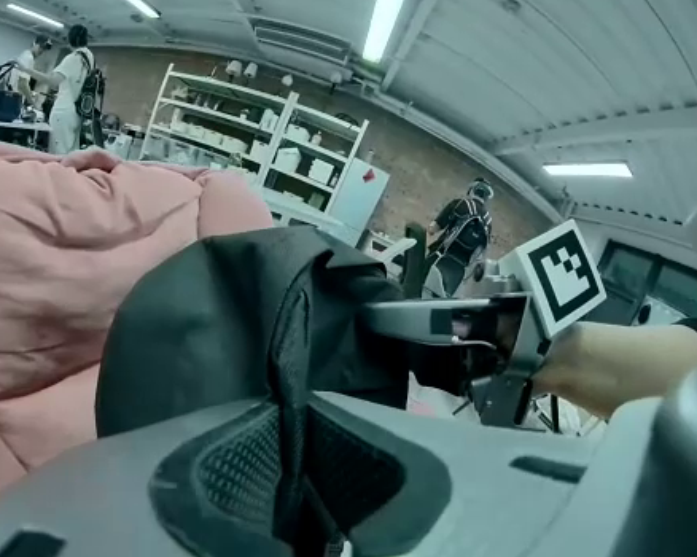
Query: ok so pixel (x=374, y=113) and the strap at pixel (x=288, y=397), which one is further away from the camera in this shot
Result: pixel (x=374, y=113)
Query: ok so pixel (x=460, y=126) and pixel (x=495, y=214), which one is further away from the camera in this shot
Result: pixel (x=495, y=214)
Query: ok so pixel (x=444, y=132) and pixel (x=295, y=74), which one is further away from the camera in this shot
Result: pixel (x=444, y=132)
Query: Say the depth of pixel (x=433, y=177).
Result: 12.4 ft
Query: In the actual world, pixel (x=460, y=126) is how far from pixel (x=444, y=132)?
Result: 1.2 ft
